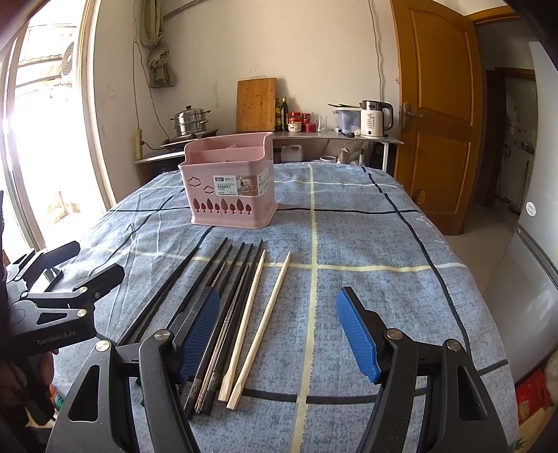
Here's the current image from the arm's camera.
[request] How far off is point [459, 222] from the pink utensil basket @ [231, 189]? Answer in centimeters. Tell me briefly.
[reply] Approximately 195.9cm.
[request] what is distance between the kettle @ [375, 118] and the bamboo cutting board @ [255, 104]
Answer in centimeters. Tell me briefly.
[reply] Roughly 89.4cm in a straight line.
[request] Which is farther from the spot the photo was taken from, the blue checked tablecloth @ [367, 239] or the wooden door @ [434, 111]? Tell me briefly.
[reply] I think the wooden door.
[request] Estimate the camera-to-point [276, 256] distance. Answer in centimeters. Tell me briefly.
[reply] Maybe 28.1cm.
